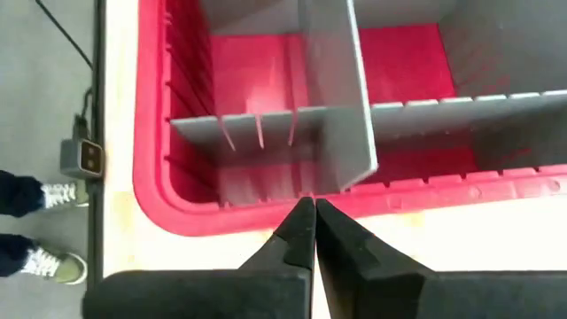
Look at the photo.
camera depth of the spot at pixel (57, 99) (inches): 48.0
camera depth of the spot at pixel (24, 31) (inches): 51.0
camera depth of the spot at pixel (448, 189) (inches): 9.1
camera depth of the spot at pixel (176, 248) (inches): 15.1
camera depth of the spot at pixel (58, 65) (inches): 49.6
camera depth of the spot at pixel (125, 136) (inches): 16.5
